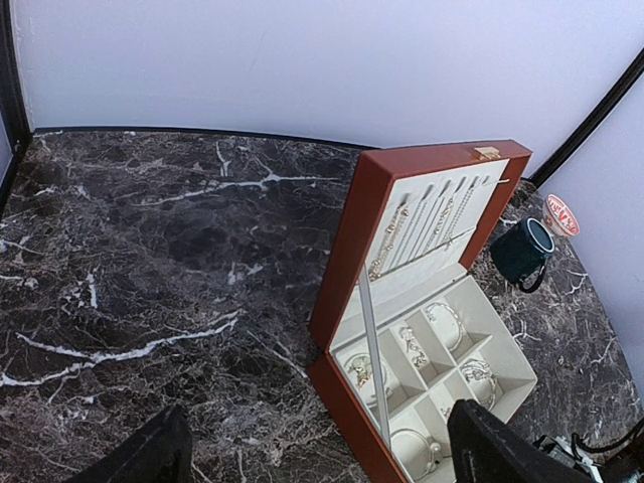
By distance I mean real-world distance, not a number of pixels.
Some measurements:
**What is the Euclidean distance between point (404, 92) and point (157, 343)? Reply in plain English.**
From point (404, 92) to point (157, 343) it is 0.511 meters.

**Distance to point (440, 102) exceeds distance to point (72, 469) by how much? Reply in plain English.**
Subtracting the depth of point (72, 469) from that of point (440, 102) gives 0.365 meters.

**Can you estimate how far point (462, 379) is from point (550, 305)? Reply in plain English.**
The direct distance between point (550, 305) and point (462, 379) works out to 0.331 meters.

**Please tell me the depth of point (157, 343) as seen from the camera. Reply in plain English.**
The distance between the lens and point (157, 343) is 0.290 meters.

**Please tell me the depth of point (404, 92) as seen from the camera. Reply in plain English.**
Along the camera's viewing axis, point (404, 92) is 0.525 meters out.

